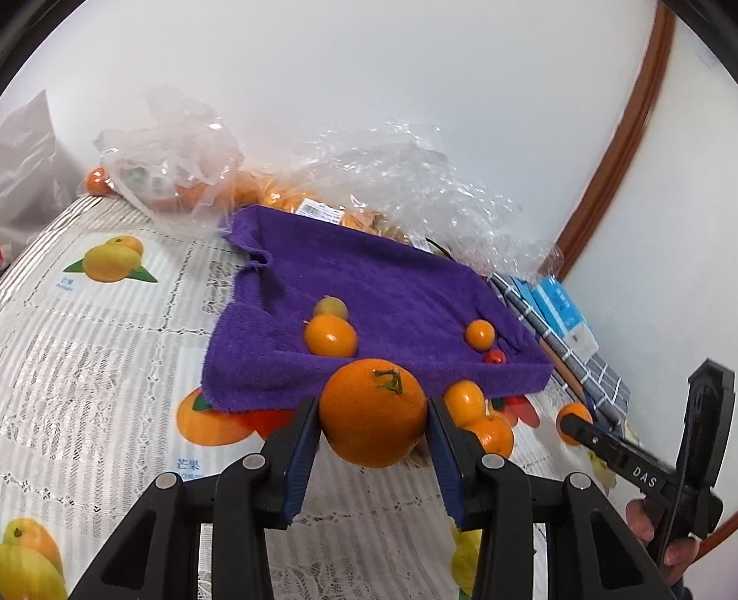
Measured in 3D, the distance from the point at (513,471) to the point at (384,455) is 5.0cm.
Of the point at (163,209) and the point at (513,471), nearest the camera position is the point at (513,471).
Relative to the camera, the point at (293,98) sits at a depth of 36.7cm.
Between the point at (139,473) and the point at (293,98), the distance is 46.6cm.
The camera is separated from the point at (139,473) by 9.2cm.
The distance between the camera and the point at (384,455) comes out to 10.0cm.
